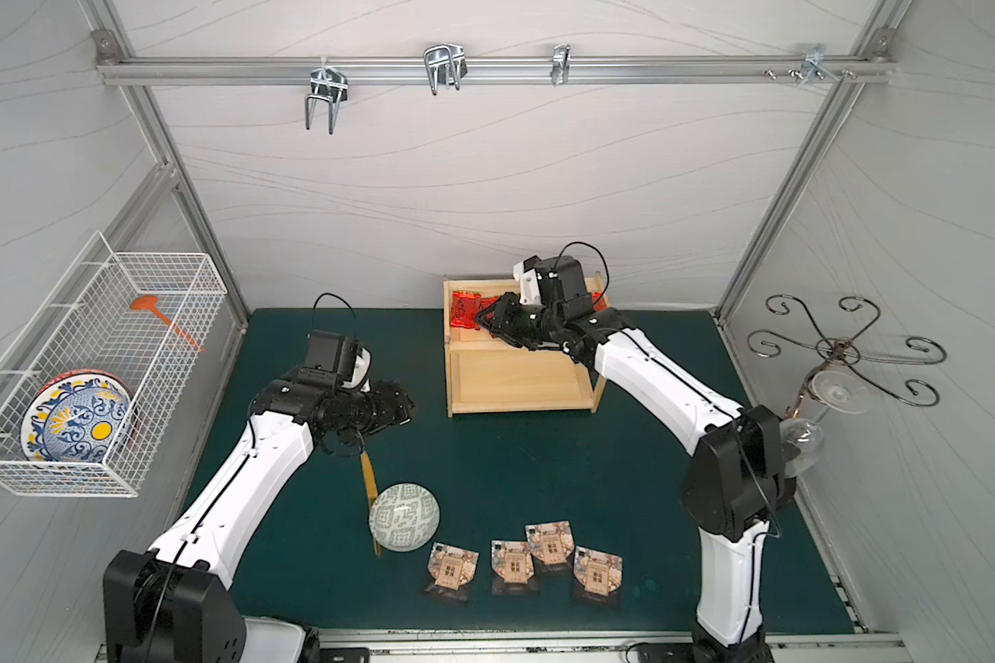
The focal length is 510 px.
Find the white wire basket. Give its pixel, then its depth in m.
(96, 387), 0.624 m
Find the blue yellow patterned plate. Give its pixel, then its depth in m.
(87, 415), 0.636 m
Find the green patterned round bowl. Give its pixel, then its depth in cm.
(404, 516), 90.2 cm
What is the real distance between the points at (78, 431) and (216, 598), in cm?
37.2
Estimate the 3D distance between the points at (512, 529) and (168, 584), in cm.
57.2
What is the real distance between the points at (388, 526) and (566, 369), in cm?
50.3
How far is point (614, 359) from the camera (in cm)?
63.7
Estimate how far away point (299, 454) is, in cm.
54.7
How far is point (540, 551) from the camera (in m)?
0.865
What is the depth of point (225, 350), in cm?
120.3
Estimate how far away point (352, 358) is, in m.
0.664
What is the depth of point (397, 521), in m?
0.894
